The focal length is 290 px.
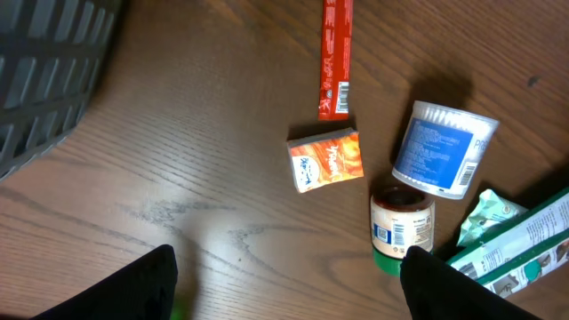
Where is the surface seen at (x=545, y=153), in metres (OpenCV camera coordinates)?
(0.343, -0.009, 0.378)

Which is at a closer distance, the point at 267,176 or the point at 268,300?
the point at 267,176

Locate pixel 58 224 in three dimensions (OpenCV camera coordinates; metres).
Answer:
(-0.239, 0.067, 0.299)

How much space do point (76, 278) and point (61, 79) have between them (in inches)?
9.77

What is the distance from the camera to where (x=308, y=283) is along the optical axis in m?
0.373

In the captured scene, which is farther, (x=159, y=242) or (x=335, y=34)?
(x=159, y=242)

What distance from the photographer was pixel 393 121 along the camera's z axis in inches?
12.97

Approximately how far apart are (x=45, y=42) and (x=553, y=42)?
48.2 centimetres

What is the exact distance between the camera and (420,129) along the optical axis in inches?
11.27

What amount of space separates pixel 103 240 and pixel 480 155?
1.309ft

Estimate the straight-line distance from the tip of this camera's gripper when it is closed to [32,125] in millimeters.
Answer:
169

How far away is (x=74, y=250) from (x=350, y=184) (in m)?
0.316

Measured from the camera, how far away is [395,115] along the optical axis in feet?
1.075

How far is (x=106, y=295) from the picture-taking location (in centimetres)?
6.4

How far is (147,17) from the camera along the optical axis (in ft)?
0.857

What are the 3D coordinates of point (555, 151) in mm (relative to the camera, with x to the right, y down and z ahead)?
(357, -11, 380)

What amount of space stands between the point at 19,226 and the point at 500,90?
55.4 centimetres

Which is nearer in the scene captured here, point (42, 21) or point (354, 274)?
point (42, 21)

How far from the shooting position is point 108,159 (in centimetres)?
29.0

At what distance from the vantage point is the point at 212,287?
1.152 feet

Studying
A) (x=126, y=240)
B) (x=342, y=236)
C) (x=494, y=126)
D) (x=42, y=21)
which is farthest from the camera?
(x=342, y=236)

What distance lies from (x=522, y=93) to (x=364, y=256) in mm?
278

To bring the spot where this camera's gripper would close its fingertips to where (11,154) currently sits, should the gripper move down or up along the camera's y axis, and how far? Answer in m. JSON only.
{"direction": "up", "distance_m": 0.037}

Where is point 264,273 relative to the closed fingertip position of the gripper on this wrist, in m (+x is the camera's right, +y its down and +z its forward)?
(-0.026, 0.107, 0.262)

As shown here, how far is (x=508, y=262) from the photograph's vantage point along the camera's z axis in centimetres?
38.0

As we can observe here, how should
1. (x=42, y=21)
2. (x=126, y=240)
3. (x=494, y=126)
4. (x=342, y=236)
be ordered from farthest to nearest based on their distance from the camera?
(x=342, y=236), (x=126, y=240), (x=494, y=126), (x=42, y=21)

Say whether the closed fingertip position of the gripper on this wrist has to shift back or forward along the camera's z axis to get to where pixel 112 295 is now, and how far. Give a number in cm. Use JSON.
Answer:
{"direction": "back", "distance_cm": 3.0}
